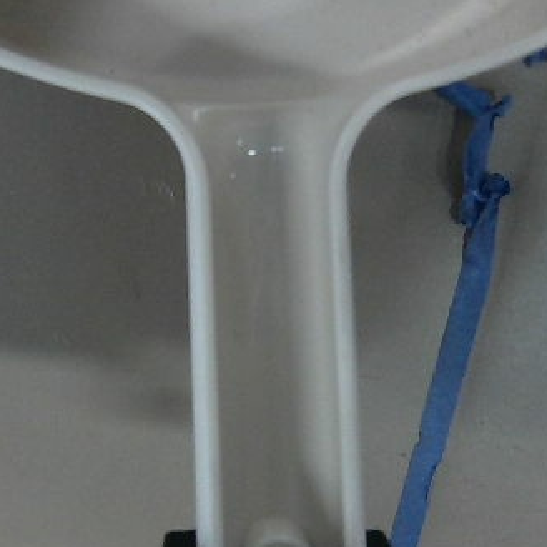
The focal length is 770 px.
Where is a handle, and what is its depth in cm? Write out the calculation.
Pixel: (278, 476)
Edges: (194, 404), (354, 401)
Span in the image = √((354 - 194)² + (404 - 401)²) = 160 px
True span ≈ 3.0 cm
Distance = focal length × true span / span in the image = 770 × 3.0 / 160 = 14.4 cm
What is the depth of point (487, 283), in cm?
24.2
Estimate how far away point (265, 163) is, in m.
0.16
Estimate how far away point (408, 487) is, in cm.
25.8
